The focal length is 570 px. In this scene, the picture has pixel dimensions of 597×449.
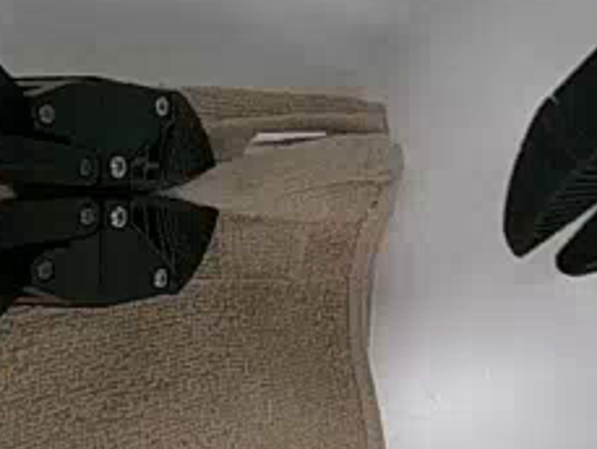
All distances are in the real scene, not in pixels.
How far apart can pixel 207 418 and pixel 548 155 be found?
189mm

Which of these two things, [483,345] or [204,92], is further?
[483,345]

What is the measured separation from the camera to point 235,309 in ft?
0.890

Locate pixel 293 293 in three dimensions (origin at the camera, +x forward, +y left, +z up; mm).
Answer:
(277, 1, -33)

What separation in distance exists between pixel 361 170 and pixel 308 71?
51mm

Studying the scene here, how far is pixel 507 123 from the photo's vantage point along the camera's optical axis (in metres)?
0.291

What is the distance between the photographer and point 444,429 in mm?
333

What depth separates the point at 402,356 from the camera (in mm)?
310

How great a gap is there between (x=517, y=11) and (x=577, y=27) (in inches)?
1.68

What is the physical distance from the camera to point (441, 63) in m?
0.273

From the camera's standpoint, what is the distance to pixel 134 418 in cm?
26.1

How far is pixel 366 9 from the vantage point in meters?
0.257

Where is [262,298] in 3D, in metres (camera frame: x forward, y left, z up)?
(0.274, 0.016, -0.034)

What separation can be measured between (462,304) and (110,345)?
17.8cm

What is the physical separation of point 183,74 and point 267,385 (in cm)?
14.5

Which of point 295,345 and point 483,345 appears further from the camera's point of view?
point 483,345

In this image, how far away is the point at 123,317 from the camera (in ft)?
0.840

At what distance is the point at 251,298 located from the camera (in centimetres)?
27.3

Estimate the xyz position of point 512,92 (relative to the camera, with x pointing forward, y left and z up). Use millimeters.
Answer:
(287, -114, 71)

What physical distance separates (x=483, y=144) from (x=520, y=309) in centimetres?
10.7

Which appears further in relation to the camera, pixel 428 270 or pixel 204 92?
pixel 428 270
